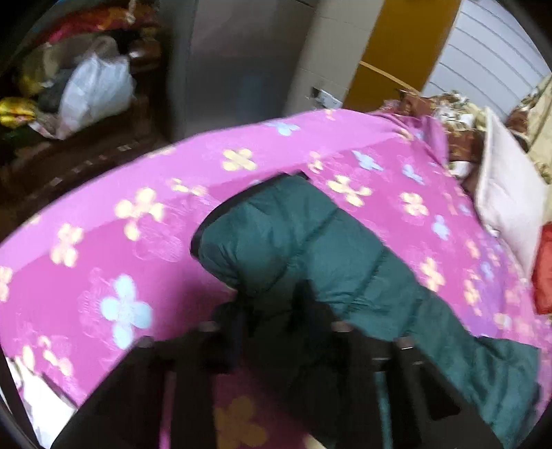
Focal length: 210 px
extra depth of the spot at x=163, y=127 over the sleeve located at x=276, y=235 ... 66.2 cm
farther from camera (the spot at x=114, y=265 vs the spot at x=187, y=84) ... the spot at x=187, y=84
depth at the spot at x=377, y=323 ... 9.7 cm
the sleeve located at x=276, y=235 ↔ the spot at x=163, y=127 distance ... 93.8 cm
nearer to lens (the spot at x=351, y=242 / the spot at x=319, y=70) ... the spot at x=351, y=242
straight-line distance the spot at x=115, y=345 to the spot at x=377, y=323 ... 14.6 cm
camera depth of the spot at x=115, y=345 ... 7.8 cm
